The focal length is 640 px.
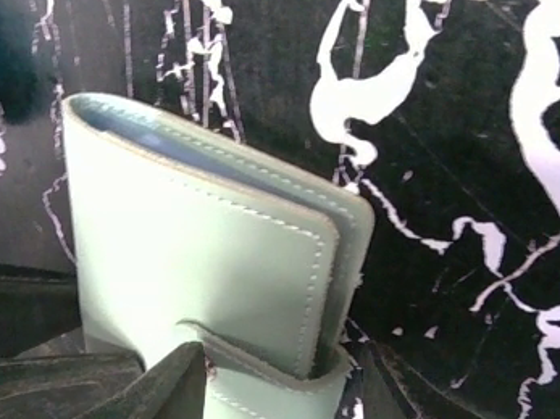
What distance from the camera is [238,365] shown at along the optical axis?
15.1cm

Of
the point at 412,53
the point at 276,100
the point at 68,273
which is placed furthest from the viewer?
the point at 68,273

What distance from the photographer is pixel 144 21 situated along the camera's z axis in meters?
0.147

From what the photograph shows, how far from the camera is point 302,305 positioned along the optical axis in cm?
13.6

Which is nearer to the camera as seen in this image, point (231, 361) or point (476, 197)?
point (476, 197)

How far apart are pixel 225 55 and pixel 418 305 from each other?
2.71 inches

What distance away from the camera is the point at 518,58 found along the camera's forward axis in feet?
0.354

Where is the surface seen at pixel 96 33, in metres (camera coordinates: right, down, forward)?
(-0.044, -0.042, 0.157)

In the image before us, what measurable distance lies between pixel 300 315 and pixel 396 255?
0.025 m

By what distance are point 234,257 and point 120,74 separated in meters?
0.055

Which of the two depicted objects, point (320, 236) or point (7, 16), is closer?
point (320, 236)

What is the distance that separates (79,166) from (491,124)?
94 millimetres

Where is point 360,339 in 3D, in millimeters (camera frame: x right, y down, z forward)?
(20, 32, 153)

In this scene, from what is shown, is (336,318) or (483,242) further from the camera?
(336,318)

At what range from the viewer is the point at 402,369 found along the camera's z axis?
0.398 ft

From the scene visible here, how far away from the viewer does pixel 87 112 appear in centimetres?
15.5

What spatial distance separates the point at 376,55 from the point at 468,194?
3.2 cm

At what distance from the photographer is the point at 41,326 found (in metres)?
0.189

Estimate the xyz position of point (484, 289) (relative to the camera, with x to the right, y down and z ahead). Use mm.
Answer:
(42, 17, 129)

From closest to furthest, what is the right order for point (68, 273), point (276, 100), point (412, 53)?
point (412, 53)
point (276, 100)
point (68, 273)

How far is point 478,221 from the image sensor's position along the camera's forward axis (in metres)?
0.124

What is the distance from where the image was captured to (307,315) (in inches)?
5.39
